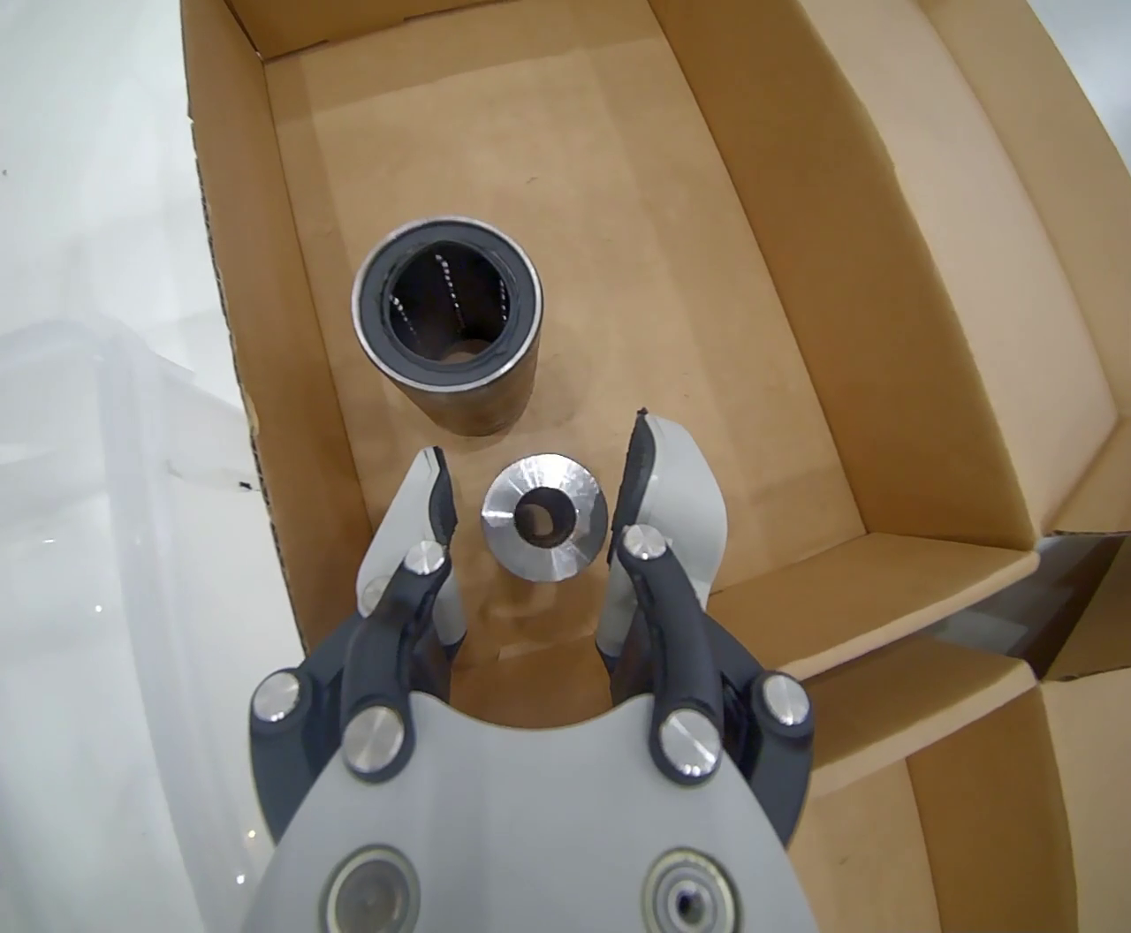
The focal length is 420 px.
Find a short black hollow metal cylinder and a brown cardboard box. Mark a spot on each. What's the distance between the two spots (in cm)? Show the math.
Short black hollow metal cylinder: pixel (445, 296), depth ≈ 13.6 cm
Brown cardboard box: pixel (967, 795), depth ≈ 14.0 cm
Difference in the image plane ≈ 26.6 cm
Depth difference = 14.0 - 13.6 = 0.4 cm
Straight-line distance = sqrt(difference in the image plane^2 + depth difference^2) = sqrt(26.6^2 + 0.4^2) = 26.6 cm
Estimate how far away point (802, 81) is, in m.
0.14
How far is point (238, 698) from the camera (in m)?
0.16
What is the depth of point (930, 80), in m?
0.17
